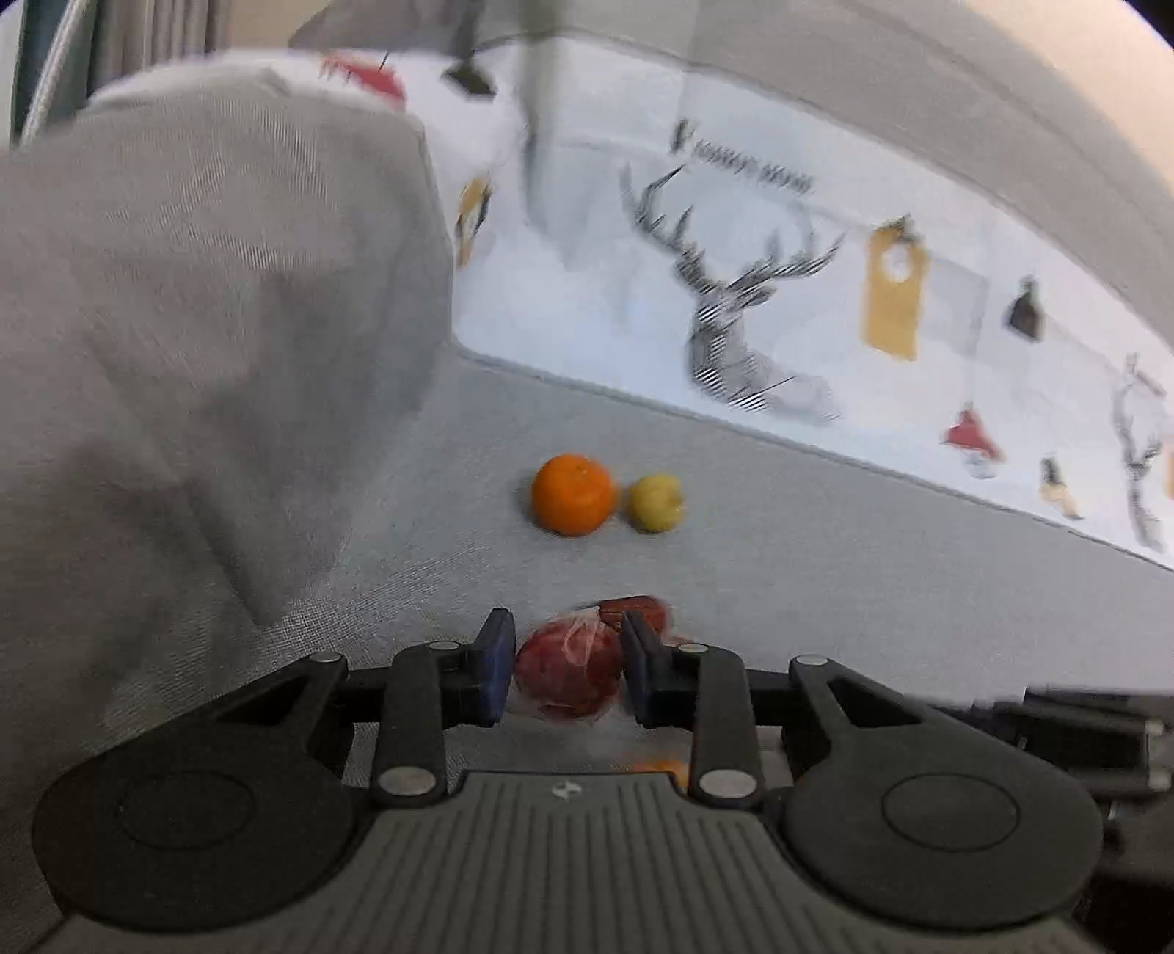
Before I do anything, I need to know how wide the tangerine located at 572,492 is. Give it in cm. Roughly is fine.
4 cm
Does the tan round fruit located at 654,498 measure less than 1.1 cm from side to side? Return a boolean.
False
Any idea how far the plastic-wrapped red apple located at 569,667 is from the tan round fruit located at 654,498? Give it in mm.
131 mm
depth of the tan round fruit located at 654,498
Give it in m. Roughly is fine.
0.25 m
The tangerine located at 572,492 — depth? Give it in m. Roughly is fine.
0.23 m
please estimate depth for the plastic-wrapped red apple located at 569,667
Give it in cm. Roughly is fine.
13 cm
